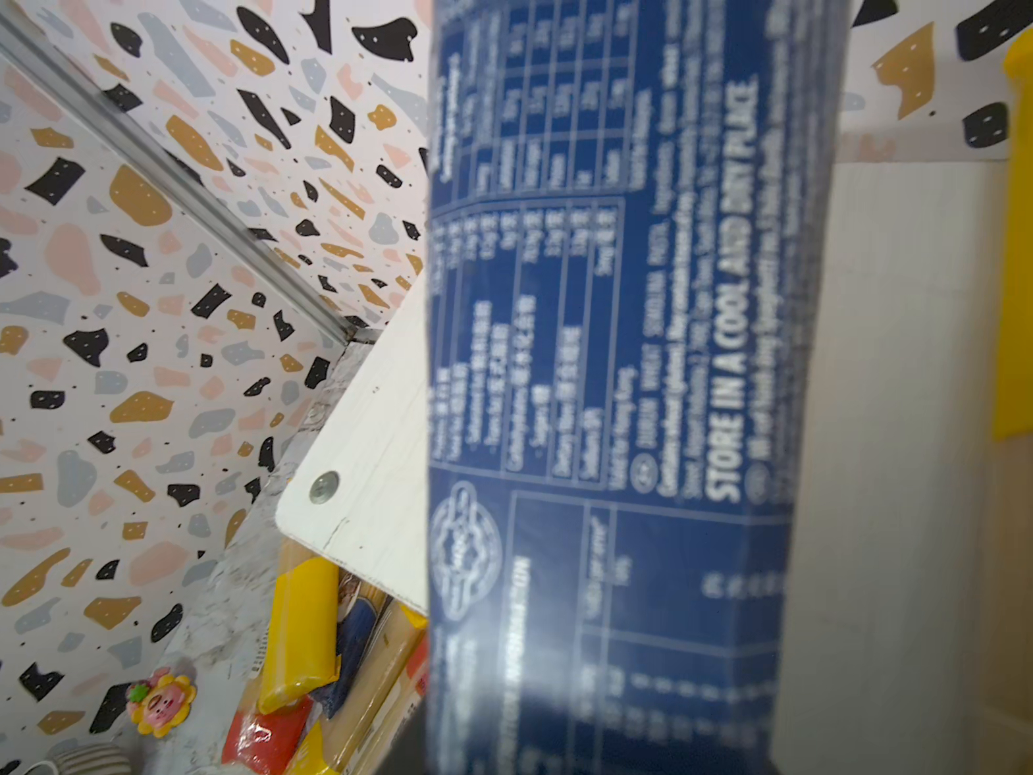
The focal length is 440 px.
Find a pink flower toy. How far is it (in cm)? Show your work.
Position in the image: (160, 702)
Opposite edges: (147, 682), (179, 724)
Span in pixels = sqrt((179 - 147)^2 + (724 - 682)^2) = 53 px
Physical span ≈ 6.1 cm
Distance from the camera = focal length * physical span / span in pixels = 440 * 6.1 / 53 = 50.6 cm
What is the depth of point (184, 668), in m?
0.564
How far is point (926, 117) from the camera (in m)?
0.278
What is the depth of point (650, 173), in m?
0.052
